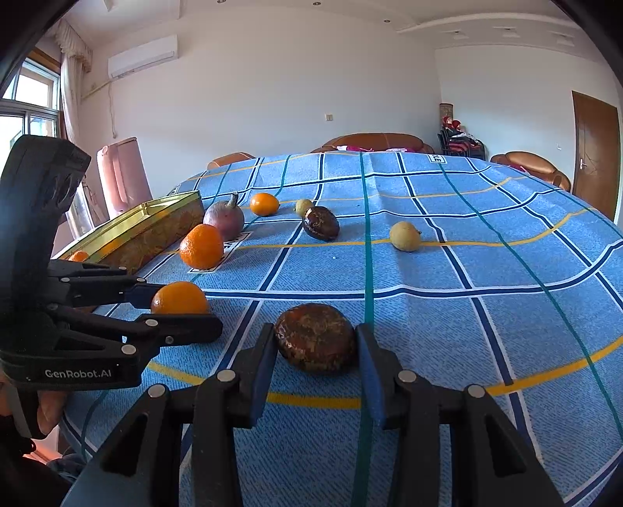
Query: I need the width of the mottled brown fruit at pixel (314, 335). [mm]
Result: 36 millimetres
